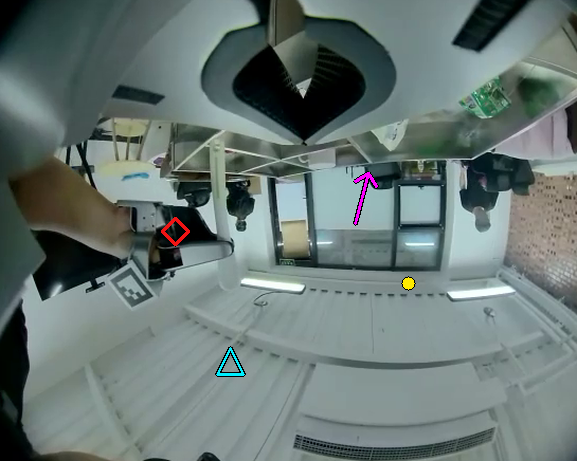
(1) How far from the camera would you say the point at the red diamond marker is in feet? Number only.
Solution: 0.7
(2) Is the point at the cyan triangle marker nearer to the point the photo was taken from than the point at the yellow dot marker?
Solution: yes
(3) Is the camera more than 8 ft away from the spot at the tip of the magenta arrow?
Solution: no
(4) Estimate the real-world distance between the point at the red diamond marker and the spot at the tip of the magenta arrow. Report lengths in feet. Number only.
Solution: 7.4
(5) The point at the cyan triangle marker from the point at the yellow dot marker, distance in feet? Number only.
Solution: 9.9
